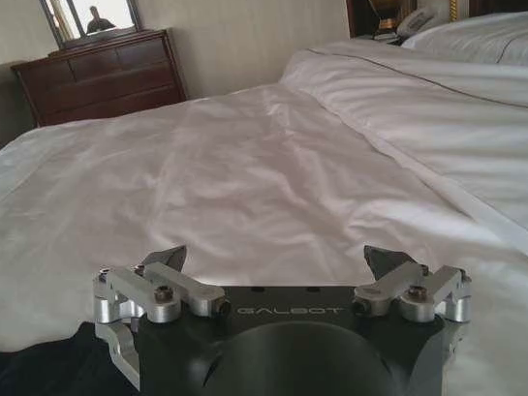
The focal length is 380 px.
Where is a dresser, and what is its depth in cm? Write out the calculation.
Pixel: (121, 76)
Opposite edges: (28, 99), (175, 62)
Apparent size = sqrt((175 - 28)^2 + (99 - 62)^2) = 152 px
Real size ≈ 113.9 cm
Depth = focal length * real size / apparent size = 380 * 113.9 / 152 = 284.8 cm
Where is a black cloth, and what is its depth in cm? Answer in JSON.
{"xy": [74, 366], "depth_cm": 42.0}
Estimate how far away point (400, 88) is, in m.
0.794
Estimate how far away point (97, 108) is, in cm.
294.0
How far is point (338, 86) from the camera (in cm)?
100.4
